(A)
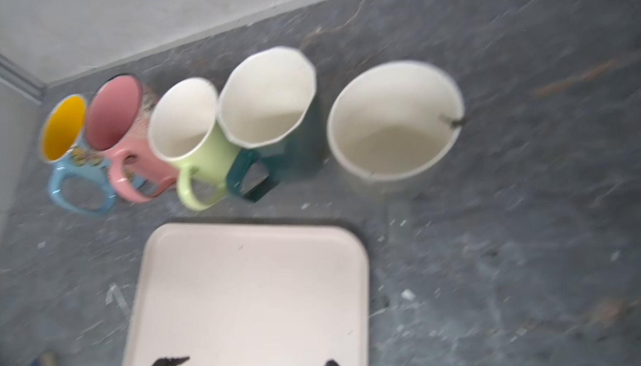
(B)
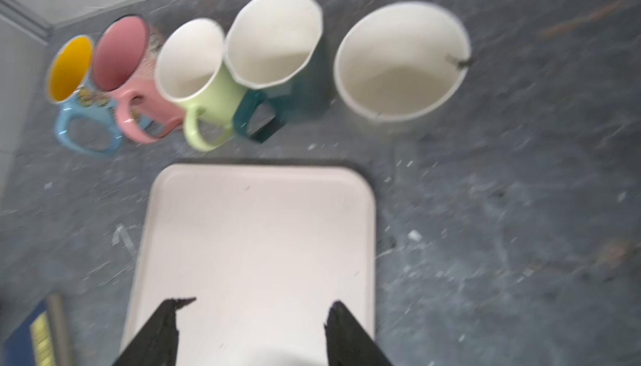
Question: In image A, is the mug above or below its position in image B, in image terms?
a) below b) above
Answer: a

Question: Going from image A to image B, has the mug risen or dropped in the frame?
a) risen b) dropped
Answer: a

